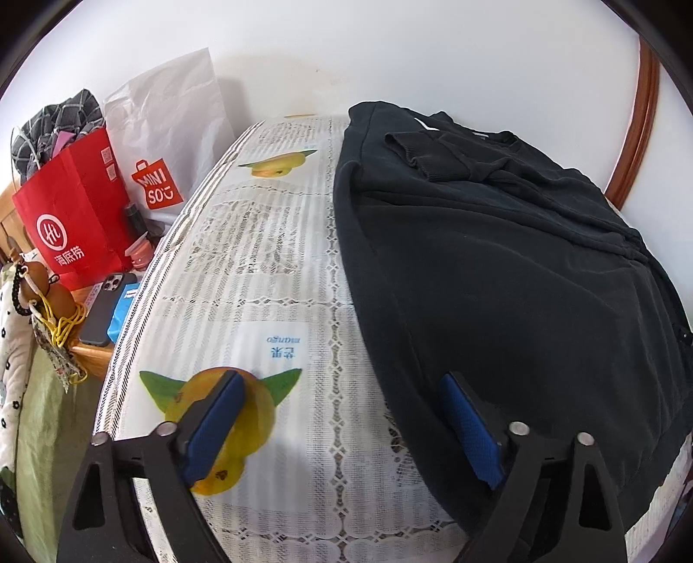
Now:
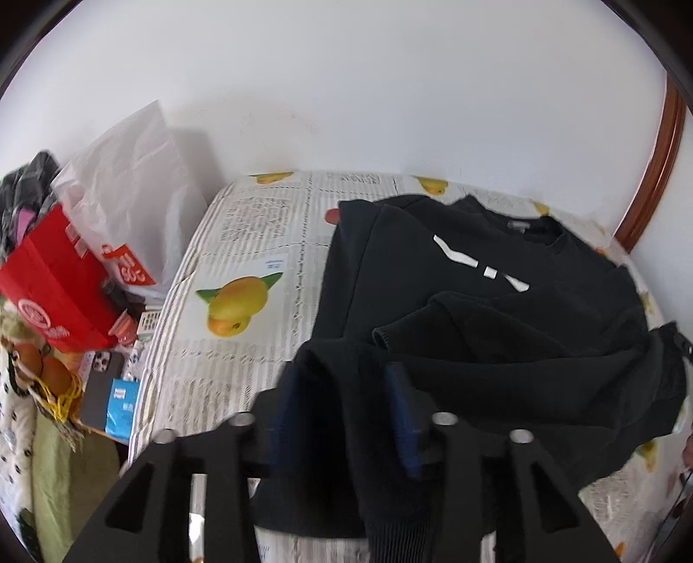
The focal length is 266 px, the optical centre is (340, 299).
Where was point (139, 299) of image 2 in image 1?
[158, 230]
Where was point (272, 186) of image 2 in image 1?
[298, 119]
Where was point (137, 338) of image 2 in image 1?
[152, 260]
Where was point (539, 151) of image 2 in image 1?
[522, 108]
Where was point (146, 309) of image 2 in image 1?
[165, 234]
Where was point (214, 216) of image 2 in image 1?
[249, 135]
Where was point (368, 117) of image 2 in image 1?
[378, 74]
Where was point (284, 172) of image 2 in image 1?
[307, 114]
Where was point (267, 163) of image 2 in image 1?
[292, 107]
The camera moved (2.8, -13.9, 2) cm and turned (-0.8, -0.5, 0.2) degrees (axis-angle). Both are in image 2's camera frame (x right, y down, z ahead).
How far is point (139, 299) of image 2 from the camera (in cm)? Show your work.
Match in image 1: (158, 230)
Lens distortion: too large to triangulate
Depth by eye ≈ 37.0 cm
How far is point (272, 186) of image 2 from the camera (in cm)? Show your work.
Match in image 1: (298, 119)
Lens distortion: too large to triangulate
Depth by eye ≈ 33.1 cm
